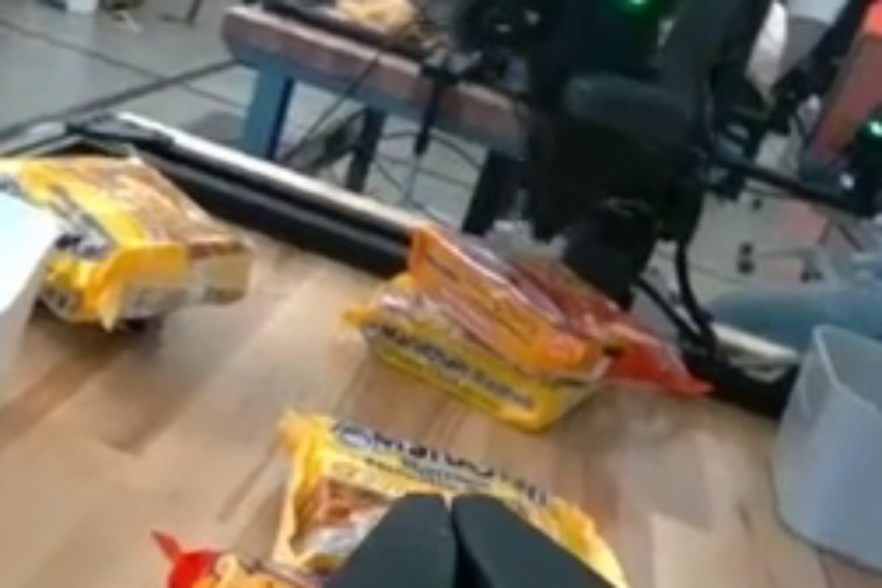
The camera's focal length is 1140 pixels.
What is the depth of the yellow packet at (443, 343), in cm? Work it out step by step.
Actual size ≈ 12.6 cm
Edges: (367, 305), (574, 408)
Apparent size = √((574 − 367)² + (408 − 305)²) = 231 px
Distance = focal length × actual size / apparent size = 1140 × 12.6 / 231 = 62.2 cm
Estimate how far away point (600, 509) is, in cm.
55.0
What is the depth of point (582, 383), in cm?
61.5
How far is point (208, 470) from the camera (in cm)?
47.2
